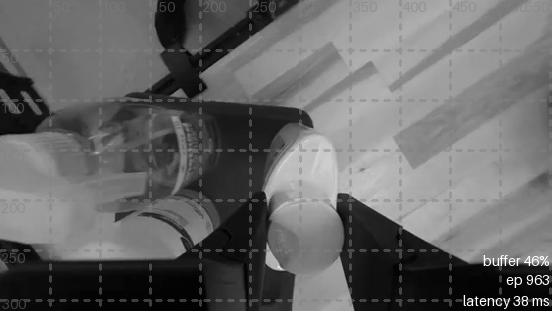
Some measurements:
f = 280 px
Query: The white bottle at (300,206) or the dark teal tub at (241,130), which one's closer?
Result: The white bottle.
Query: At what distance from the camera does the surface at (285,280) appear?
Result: Roughly 33.4 centimeters.
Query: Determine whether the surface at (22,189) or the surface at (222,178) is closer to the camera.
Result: The surface at (22,189).
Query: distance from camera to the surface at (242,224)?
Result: Roughly 7.7 centimeters.
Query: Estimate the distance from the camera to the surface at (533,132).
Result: Roughly 32.6 centimeters.
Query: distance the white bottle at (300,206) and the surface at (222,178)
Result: Roughly 25.5 centimeters.
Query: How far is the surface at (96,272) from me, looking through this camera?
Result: Roughly 3.5 centimeters.
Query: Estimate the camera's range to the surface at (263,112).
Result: Roughly 27.5 centimeters.
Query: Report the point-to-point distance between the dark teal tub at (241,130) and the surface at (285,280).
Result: Roughly 18.5 centimeters.
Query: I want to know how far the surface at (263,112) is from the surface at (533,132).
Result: Roughly 31.8 centimeters.
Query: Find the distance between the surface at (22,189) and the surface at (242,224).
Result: Roughly 10.0 centimeters.
